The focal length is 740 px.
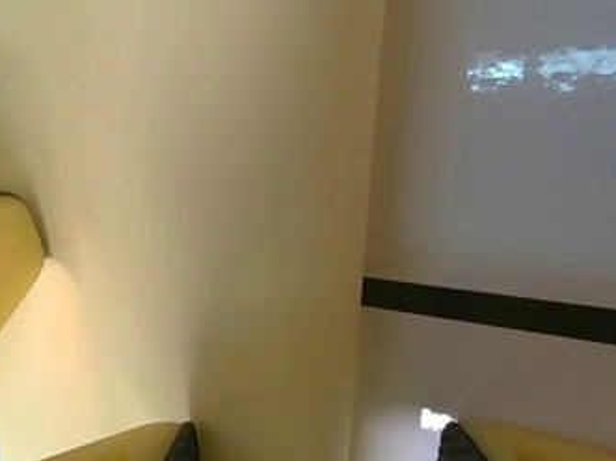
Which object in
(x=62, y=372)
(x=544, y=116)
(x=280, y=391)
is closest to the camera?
(x=544, y=116)

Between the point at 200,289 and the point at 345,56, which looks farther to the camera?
the point at 200,289

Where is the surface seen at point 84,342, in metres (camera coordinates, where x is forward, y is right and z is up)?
(0.127, -0.038, -0.019)

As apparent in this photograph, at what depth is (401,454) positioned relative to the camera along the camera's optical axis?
0.099 meters

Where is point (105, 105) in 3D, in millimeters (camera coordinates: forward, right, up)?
(103, -29, 18)

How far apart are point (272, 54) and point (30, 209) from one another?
0.063 m

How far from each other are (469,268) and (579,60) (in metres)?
0.026

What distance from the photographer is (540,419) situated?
0.278 ft

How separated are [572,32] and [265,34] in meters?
0.033

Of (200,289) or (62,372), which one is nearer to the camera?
(200,289)

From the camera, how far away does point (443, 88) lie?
0.081 m

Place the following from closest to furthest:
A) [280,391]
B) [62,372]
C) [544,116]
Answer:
[544,116] → [280,391] → [62,372]

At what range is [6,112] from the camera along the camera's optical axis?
4.59 inches

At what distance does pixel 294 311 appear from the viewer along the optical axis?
0.091 meters

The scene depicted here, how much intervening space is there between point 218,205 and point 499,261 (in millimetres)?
35

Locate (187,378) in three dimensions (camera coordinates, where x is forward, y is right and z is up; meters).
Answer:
(0.108, -0.018, -0.021)

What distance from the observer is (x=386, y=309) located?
94 millimetres

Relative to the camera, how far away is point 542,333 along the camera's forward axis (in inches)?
3.22

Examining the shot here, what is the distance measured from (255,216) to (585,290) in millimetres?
39

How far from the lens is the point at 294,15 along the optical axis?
7.8 centimetres

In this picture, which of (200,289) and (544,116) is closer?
(544,116)

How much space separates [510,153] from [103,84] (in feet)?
0.187

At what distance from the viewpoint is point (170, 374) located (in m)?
0.111
